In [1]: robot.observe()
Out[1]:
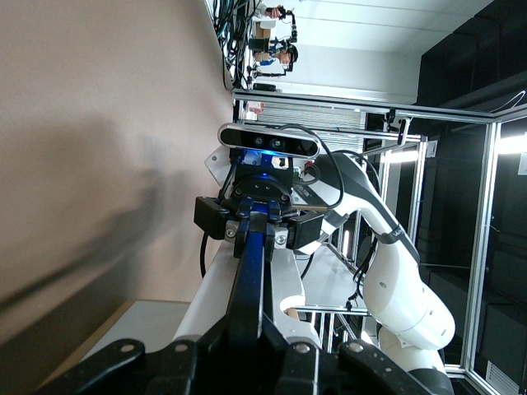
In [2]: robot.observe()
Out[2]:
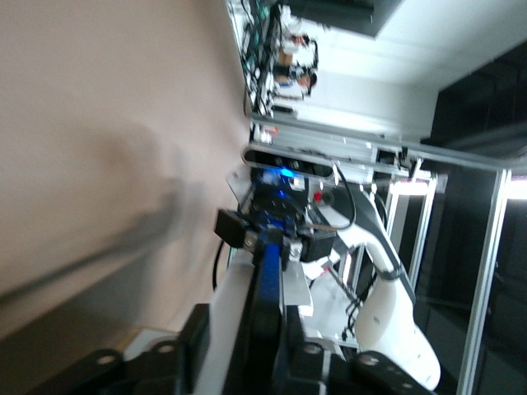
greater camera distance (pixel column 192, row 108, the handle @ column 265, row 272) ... pixel column 192, row 108
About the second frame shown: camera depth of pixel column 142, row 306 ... 43 cm
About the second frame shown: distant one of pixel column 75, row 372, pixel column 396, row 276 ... pixel column 396, row 276
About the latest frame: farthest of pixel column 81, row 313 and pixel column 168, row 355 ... pixel column 81, row 313
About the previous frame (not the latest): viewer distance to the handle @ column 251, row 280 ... 16 cm
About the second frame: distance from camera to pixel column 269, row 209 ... 30 cm
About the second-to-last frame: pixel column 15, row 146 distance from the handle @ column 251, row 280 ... 18 cm
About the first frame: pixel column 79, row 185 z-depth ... 28 cm
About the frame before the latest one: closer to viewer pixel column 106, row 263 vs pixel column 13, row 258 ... pixel column 13, row 258
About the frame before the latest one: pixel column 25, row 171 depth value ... 21 cm
